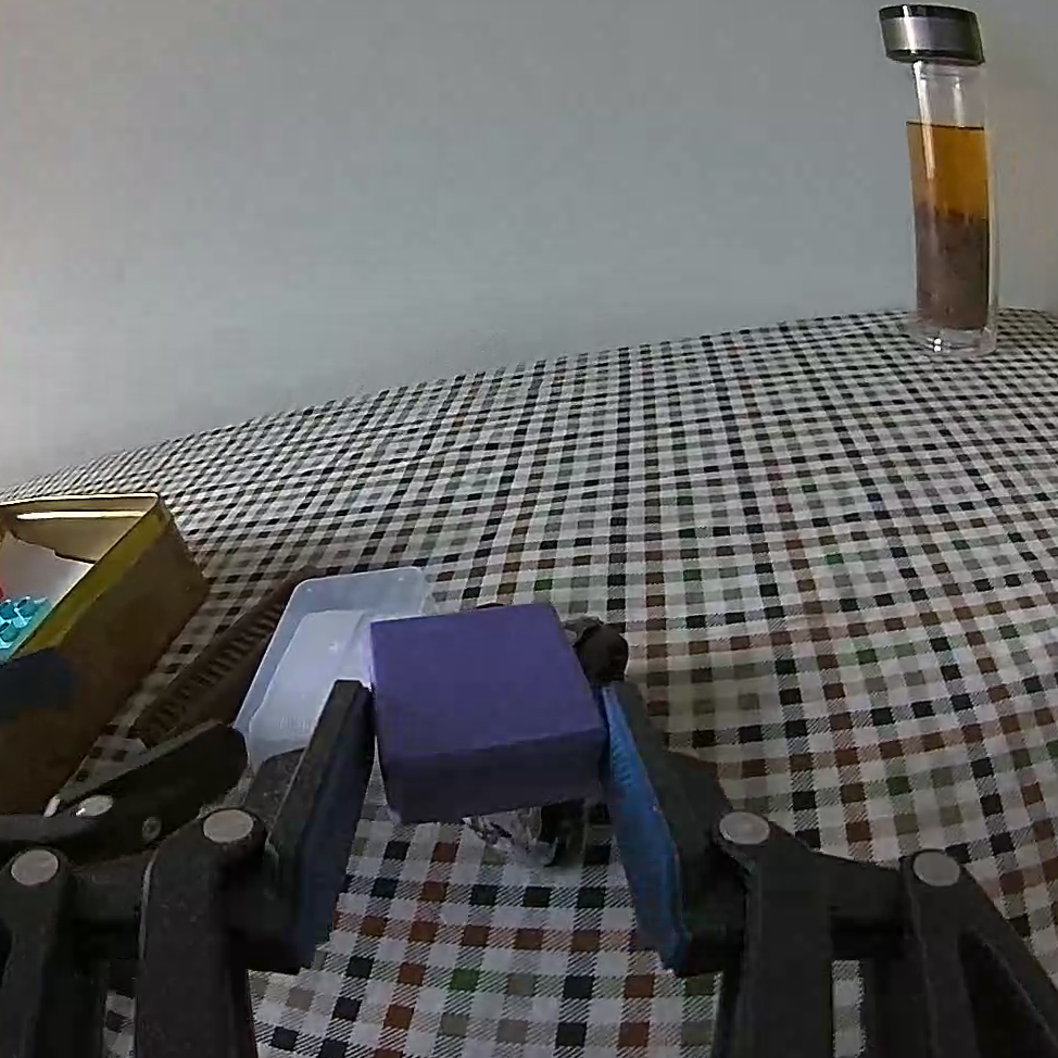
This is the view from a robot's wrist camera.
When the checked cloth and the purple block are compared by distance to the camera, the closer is the purple block.
